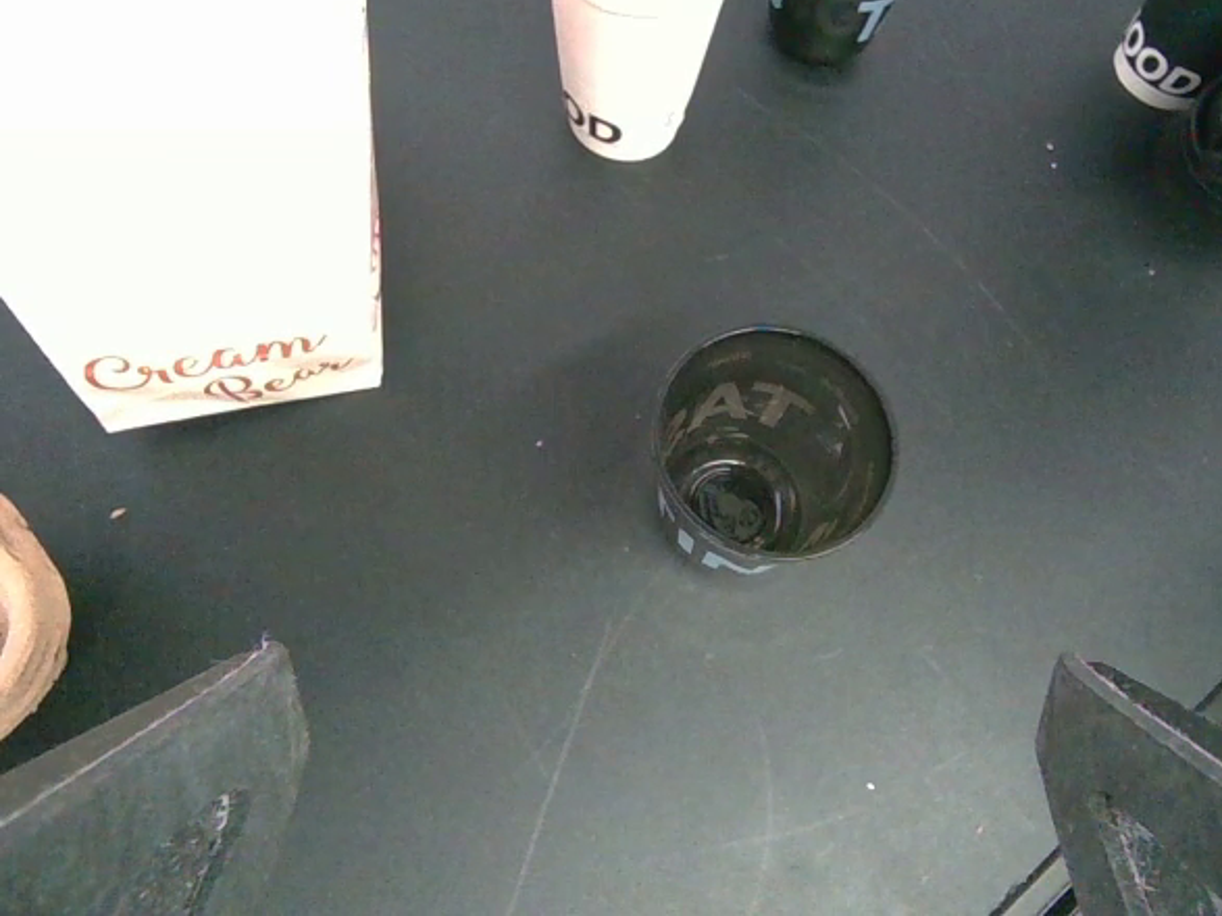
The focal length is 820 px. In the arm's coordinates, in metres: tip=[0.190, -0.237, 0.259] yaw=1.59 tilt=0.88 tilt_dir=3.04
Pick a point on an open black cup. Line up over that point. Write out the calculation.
Open black cup: pixel (775, 448)
Spot straight below the gripper: (583, 765)
Error right in the image: about 0.078 m
Error up in the image: about 0.131 m
Image right, in the arm's axes = (cos(yaw), sin(yaw)) = (cos(1.59), sin(1.59)) = (-0.019, 1.000)
Image up, in the arm's axes = (-sin(yaw), cos(yaw)) = (-1.000, -0.019)
Move = error right * image right + error up * image up = 0.078 * (-0.019, 1.000) + 0.131 * (-1.000, -0.019) = (-0.132, 0.076) m
Goal = tip + move = (0.190, -0.237) + (-0.132, 0.076) = (0.058, -0.161) m
Distance to move = sqrt((-0.132)^2 + 0.076^2) = 0.152 m
Lined up before the move (within 0.02 m)? 0.152 >= 0.02, so no
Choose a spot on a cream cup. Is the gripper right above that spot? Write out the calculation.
Cream cup: pixel (631, 32)
Spot straight below the gripper: (583, 765)
Error right in the image: about 0.002 m
Error up in the image: about 0.288 m
Image right, in the arm's axes = (cos(yaw), sin(yaw)) = (cos(1.59), sin(1.59)) = (-0.019, 1.000)
Image up, in the arm's axes = (-sin(yaw), cos(yaw)) = (-1.000, -0.019)
Move = error right * image right + error up * image up = 0.002 * (-0.019, 1.000) + 0.288 * (-1.000, -0.019) = (-0.288, -0.003) m
Goal = tip + move = (0.190, -0.237) + (-0.288, -0.003) = (-0.098, -0.240) m
Distance to move = sqrt((-0.288)^2 + (-0.003)^2) = 0.288 m
Lined up (within 0.02 m)? 0.288 >= 0.02, so no
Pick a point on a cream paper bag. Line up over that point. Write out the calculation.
Cream paper bag: pixel (198, 146)
Spot straight below the gripper: (583, 765)
Error right in the image: about -0.118 m
Error up in the image: about 0.148 m
Image right, in the arm's axes = (cos(yaw), sin(yaw)) = (cos(1.59), sin(1.59)) = (-0.019, 1.000)
Image up, in the arm's axes = (-sin(yaw), cos(yaw)) = (-1.000, -0.019)
Move = error right * image right + error up * image up = -0.118 * (-0.019, 1.000) + 0.148 * (-1.000, -0.019) = (-0.146, -0.121) m
Goal = tip + move = (0.190, -0.237) + (-0.146, -0.121) = (0.044, -0.358) m
Distance to move = sqrt((-0.146)^2 + (-0.121)^2) = 0.190 m
Lined up before the move (within 0.02 m)? 0.190 >= 0.02, so no
